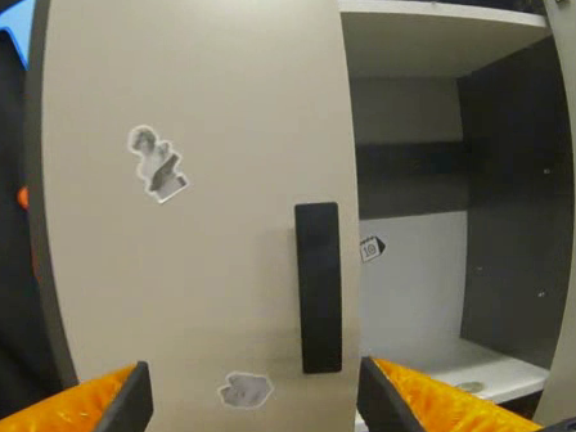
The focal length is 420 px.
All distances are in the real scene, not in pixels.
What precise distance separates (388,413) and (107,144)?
27.7cm

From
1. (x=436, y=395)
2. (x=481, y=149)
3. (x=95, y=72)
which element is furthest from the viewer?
(x=481, y=149)

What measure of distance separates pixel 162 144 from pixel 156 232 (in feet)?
0.249

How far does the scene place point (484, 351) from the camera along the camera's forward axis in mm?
513

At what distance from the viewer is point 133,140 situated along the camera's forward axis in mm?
291

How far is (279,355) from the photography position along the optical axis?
326mm

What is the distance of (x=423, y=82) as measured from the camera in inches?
22.56

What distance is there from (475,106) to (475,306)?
33.9cm

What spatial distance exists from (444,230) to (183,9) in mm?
508

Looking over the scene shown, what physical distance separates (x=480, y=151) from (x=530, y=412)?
0.407 metres

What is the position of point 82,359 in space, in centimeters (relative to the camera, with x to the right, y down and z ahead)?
(-17.6, 14.6, 30.8)

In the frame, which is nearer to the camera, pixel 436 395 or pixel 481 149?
pixel 436 395

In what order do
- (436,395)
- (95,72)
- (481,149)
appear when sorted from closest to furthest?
(436,395) < (95,72) < (481,149)

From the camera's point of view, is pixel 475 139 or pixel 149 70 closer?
pixel 149 70

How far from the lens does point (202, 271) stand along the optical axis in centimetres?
31.0

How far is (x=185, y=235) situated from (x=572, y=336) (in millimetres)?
394

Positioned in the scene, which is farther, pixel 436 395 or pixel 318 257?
pixel 318 257

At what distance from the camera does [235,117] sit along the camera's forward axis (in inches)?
11.75

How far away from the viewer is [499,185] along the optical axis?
497mm

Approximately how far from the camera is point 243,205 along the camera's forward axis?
0.307 metres

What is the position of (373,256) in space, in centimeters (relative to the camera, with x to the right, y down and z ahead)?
(12.9, 7.0, 60.8)

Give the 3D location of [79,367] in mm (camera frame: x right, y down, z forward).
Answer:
(-181, 156, 309)

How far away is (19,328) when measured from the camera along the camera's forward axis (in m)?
0.717
